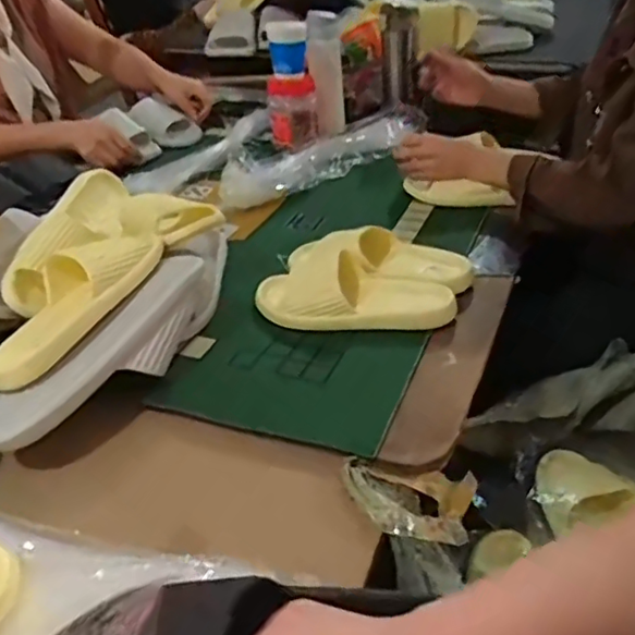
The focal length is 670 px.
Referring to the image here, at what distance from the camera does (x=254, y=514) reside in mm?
626

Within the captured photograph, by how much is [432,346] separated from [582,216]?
1.285ft

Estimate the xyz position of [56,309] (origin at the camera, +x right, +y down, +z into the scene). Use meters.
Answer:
(-0.276, -0.009, 0.726)

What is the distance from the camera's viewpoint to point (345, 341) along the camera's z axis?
76.3 cm

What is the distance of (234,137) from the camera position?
1.366 metres

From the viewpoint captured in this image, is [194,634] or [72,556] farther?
[72,556]

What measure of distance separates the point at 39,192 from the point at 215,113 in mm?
514

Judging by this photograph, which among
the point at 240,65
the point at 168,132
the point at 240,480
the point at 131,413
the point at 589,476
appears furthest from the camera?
the point at 240,65

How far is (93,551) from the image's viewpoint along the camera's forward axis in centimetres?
53.7

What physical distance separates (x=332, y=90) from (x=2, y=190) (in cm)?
62.3

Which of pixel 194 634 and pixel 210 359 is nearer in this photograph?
pixel 194 634

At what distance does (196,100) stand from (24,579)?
1115 mm

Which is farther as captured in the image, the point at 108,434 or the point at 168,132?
the point at 168,132

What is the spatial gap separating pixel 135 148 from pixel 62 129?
127 mm

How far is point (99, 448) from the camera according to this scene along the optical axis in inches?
27.51

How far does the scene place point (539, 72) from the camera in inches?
49.82

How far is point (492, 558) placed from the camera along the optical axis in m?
0.758

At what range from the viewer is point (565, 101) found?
1.015 m

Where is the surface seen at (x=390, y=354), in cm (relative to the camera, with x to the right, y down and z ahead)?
(8.3, 4.2, 75.6)

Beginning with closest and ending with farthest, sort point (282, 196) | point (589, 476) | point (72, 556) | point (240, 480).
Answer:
point (72, 556) < point (240, 480) < point (589, 476) < point (282, 196)

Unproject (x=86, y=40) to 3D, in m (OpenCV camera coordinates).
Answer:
(-0.509, -0.612, 1.492)

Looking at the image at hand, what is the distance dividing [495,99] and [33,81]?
0.946m

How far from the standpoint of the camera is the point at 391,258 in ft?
2.840
